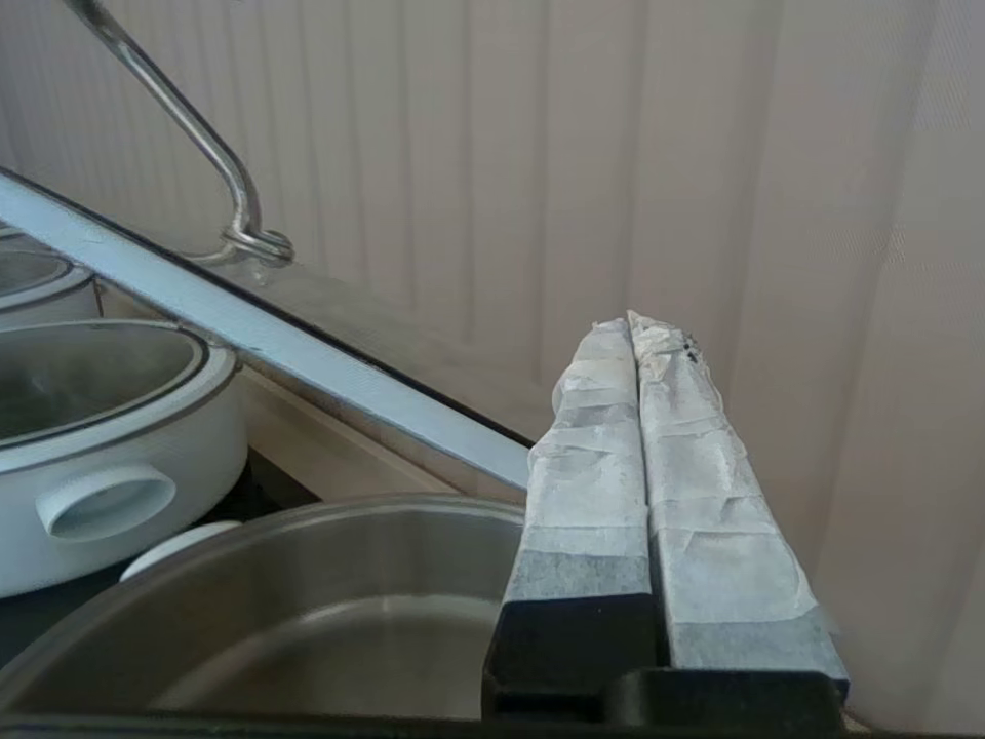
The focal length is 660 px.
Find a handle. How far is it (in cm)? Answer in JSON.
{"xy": [118, 496], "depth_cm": 47.4}
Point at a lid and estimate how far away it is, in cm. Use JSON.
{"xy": [27, 383], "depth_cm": 64.8}
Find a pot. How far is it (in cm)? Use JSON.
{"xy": [86, 444], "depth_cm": 46.1}
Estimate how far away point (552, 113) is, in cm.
40.4
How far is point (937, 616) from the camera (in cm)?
32.7
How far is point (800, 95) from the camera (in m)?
0.304
